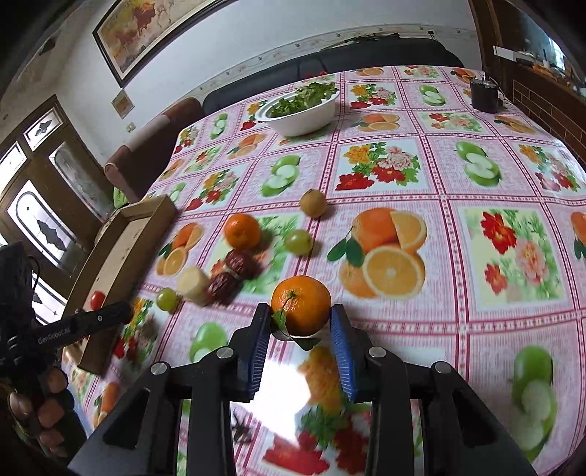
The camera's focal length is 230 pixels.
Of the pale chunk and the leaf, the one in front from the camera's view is the leaf.
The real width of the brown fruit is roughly 26 mm.
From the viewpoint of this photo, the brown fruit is 202 mm away.
